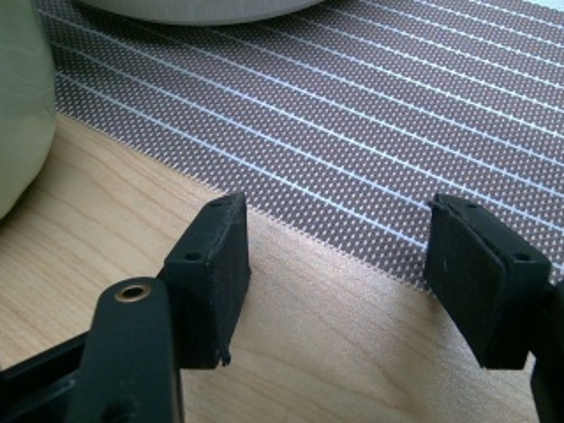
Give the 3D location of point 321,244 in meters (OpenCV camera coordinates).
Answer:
(0.012, 0.010, 0.112)

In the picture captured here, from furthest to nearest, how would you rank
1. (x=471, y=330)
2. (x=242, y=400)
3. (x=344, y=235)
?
(x=344, y=235) → (x=242, y=400) → (x=471, y=330)

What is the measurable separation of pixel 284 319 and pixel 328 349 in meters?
0.014

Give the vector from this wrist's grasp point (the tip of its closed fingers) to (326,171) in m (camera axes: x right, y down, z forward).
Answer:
(-0.002, -0.019, 0.013)

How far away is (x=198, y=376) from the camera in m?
0.096

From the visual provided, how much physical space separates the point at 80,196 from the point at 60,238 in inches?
0.58

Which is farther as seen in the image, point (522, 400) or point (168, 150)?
point (168, 150)

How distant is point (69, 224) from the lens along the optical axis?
11.9 cm

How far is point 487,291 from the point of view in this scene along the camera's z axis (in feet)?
0.222

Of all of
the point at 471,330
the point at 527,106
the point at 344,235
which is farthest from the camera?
the point at 527,106

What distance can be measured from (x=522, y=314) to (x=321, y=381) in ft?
0.162

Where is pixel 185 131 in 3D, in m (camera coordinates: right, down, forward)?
(-0.033, -0.028, 0.135)

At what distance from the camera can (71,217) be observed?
4.73 inches

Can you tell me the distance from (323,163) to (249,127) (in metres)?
0.030

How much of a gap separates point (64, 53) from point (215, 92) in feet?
0.218

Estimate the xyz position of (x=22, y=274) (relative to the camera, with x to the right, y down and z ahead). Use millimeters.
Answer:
(-73, 18, 112)

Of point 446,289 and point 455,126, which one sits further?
point 455,126

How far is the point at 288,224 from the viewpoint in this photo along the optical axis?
11.5 cm

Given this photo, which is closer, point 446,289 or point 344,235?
point 446,289

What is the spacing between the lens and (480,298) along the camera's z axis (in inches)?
2.75

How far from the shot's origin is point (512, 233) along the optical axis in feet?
0.235

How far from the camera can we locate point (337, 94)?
5.56 inches

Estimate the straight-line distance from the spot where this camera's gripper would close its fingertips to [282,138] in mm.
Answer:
41

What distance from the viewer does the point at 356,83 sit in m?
0.144

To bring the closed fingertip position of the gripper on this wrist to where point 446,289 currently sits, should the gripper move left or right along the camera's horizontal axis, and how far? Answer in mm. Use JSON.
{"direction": "right", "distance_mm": 20}

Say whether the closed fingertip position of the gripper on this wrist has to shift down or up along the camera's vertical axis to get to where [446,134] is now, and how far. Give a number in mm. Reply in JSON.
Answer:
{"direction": "up", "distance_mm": 33}
